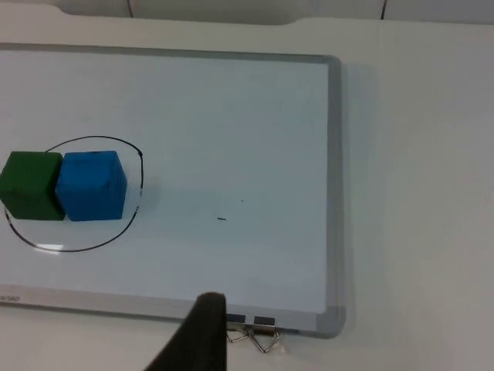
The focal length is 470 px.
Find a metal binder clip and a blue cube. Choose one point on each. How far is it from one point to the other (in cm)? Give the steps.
Metal binder clip: at (263, 328), depth ≈ 39.2 cm
Blue cube: at (91, 185), depth ≈ 43.2 cm
Offset in the image plane ≈ 19.7 cm
Depth offset = 43.2 - 39.2 = 4.0 cm
Straight-line distance = sqrt(offset in the image plane^2 + depth offset^2) = sqrt(19.7^2 + 4.0^2) = 20.1 cm
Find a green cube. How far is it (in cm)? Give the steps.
Location: (29, 174)
Edge pixels: (32, 152), (32, 219)
Apparent size = 219 - 152 = 67 px
Real size ≈ 6.5 cm
Depth = focal length * real size / apparent size = 470 * 6.5 / 67 = 45.6 cm
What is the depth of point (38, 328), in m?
0.408
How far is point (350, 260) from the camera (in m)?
0.437
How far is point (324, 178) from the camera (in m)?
0.494
